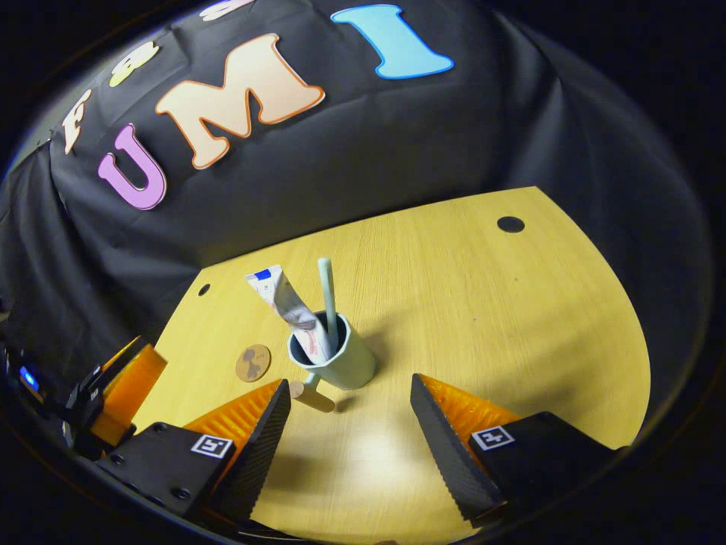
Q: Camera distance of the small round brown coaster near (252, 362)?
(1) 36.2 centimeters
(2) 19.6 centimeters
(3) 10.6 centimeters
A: (1)
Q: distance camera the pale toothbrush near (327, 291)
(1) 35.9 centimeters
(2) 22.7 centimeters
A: (2)
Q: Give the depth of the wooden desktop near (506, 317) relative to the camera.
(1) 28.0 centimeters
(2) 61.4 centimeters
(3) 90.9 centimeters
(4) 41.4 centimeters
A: (1)
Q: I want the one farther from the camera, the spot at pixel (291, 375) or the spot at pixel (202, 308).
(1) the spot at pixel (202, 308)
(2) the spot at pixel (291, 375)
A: (1)
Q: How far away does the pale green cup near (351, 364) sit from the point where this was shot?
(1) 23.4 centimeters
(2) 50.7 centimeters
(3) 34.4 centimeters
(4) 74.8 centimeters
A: (1)
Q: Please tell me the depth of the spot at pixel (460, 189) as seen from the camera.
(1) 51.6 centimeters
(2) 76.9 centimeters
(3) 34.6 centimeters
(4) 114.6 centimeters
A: (1)
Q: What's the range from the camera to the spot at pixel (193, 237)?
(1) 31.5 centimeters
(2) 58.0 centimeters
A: (2)
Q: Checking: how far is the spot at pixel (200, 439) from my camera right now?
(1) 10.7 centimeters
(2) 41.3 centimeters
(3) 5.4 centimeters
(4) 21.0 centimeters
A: (3)
